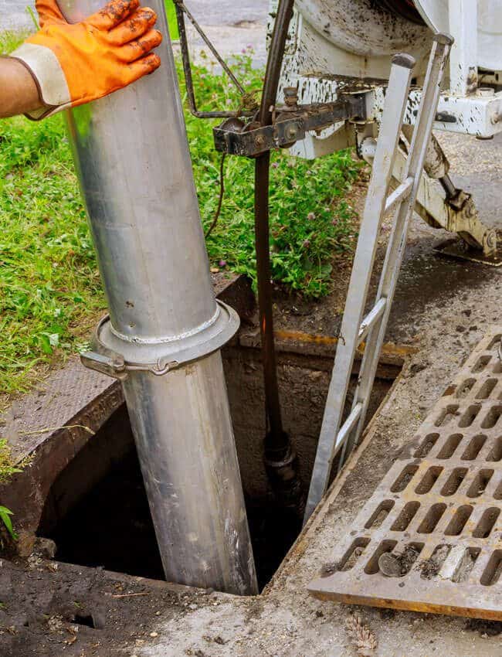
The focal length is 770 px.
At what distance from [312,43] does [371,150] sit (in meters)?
0.50

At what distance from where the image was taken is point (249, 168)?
14.6ft

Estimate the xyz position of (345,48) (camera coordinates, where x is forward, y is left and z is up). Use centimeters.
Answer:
(310, -38, 113)

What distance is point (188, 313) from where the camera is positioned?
6.48ft

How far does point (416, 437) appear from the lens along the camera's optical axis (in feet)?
8.38

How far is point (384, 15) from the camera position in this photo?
305cm

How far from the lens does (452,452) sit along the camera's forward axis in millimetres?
2480

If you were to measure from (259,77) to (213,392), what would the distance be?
3963 mm

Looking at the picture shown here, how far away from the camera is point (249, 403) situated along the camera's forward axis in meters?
3.75

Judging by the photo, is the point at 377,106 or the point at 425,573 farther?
the point at 377,106

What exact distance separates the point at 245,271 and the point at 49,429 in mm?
1282

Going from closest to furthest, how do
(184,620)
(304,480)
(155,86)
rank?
1. (155,86)
2. (184,620)
3. (304,480)

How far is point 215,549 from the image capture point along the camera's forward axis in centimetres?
227

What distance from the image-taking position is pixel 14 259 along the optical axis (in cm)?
352

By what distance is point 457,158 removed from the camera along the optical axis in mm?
4801

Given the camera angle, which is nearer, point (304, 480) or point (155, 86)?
point (155, 86)

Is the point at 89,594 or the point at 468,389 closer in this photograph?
the point at 89,594

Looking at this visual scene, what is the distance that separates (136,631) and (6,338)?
141 centimetres

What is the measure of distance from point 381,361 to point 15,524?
158 centimetres

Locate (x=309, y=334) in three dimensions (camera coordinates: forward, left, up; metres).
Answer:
(3.36, -0.25, -0.03)

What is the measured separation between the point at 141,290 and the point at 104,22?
62 centimetres

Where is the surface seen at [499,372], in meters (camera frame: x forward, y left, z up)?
(2.78, -0.90, -0.16)

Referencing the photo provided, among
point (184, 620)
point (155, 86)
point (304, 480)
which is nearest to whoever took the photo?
point (155, 86)
